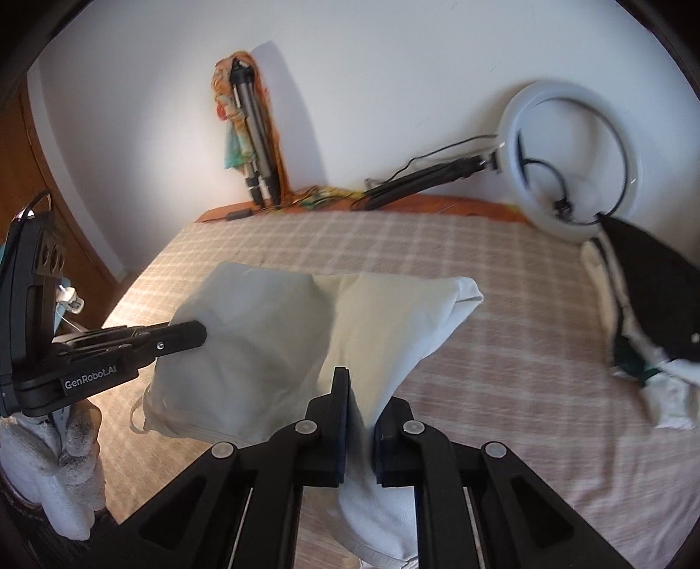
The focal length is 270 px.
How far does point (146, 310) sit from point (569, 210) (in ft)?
2.50

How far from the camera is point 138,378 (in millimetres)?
268

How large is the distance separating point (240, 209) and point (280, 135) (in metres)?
0.21

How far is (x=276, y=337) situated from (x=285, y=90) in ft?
1.47

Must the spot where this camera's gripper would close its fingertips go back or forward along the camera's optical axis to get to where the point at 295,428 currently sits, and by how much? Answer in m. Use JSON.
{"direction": "back", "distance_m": 0.050}

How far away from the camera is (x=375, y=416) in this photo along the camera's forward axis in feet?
0.29

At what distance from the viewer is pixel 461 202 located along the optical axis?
41.2 centimetres

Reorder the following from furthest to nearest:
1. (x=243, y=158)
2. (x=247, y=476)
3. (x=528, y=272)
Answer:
(x=243, y=158) > (x=528, y=272) > (x=247, y=476)

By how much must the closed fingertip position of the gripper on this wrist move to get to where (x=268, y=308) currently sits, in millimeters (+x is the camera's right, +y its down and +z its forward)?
(-68, -29, 76)

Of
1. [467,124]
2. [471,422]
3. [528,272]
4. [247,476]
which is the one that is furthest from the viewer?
[467,124]

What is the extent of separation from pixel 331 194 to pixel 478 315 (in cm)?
37.4

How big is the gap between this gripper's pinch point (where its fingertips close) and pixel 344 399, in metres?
0.03

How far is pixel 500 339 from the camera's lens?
0.744ft

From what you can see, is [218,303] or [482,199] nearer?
[218,303]

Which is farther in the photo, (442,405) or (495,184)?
(495,184)

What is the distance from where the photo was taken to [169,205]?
2.276ft

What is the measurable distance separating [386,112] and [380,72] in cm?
7.4

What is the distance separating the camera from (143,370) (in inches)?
10.87

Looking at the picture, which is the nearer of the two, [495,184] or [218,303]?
[218,303]

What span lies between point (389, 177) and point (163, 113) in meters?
0.62

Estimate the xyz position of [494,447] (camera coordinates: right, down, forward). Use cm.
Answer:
(4.4, 4.6, 6.4)

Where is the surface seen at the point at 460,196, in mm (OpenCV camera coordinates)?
(197, -187, 429)

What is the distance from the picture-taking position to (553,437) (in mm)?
151

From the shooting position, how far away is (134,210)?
780 mm

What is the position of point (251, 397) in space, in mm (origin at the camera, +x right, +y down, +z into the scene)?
(-75, 73, 178)

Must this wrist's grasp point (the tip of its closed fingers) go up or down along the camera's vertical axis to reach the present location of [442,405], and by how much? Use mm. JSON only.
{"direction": "down", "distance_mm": 50}

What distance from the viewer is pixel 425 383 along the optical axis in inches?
8.42
